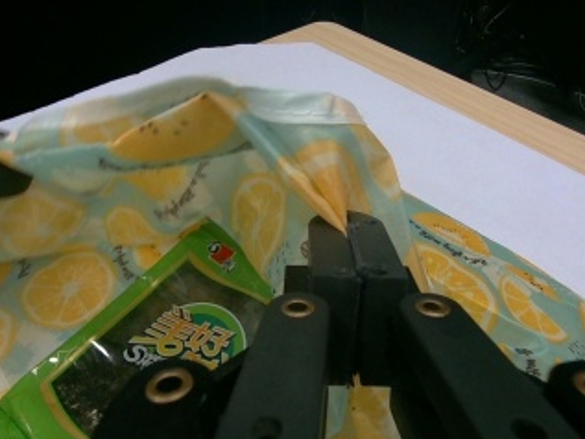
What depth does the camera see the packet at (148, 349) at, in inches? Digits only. 7.7
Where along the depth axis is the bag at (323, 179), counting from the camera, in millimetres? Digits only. 117
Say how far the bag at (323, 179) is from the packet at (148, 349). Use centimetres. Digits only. 13.5
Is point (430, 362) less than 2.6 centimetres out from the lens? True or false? False
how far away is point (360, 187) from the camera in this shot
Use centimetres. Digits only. 13.1
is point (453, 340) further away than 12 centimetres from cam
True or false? False
